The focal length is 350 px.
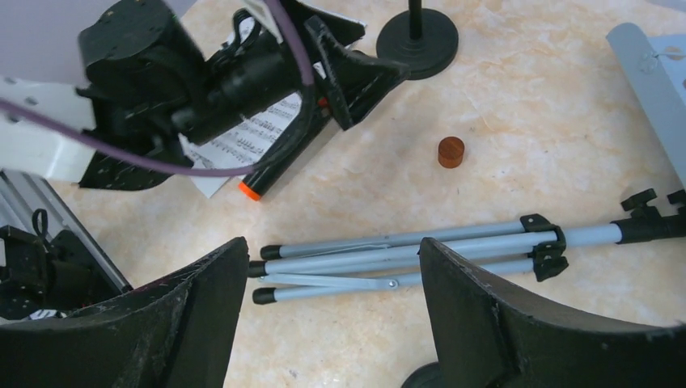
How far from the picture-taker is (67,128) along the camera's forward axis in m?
0.244

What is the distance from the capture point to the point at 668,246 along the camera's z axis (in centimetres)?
34.9

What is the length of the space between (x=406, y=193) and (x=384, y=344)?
0.175 m

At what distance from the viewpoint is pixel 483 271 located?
0.356ft

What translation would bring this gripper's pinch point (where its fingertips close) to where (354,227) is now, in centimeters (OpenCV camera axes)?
(1.8, 1.8, 28.1)

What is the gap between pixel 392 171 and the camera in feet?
1.451

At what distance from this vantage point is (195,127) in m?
0.287

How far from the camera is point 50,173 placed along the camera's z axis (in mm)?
256

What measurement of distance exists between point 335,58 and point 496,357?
0.776 feet

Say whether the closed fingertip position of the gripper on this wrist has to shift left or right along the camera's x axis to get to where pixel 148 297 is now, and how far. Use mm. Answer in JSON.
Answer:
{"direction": "left", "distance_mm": 43}

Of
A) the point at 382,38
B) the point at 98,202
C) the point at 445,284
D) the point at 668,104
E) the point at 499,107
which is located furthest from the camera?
the point at 98,202

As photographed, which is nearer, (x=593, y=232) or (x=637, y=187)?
(x=593, y=232)

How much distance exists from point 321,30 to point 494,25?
344mm

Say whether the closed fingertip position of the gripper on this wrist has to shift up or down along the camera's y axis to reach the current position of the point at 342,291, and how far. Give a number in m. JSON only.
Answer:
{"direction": "down", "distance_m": 0.083}

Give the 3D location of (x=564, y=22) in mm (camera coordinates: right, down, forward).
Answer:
(290, -229, 454)

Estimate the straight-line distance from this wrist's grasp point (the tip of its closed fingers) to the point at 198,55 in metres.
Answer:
0.190

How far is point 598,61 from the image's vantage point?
0.427 metres

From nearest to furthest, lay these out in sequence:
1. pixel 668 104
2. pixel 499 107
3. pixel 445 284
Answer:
pixel 445 284
pixel 668 104
pixel 499 107

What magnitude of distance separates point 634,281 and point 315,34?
0.383 m

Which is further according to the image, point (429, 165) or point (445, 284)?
point (429, 165)

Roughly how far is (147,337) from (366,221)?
366mm

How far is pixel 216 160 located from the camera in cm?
50.7

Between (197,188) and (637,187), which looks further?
(197,188)

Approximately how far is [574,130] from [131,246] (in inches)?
23.69

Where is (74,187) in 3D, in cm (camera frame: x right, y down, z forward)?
(-43.4, -1.4, 55.9)

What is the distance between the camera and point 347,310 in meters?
0.401

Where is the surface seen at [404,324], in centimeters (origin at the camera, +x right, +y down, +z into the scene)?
(6.7, 14.1, 38.3)
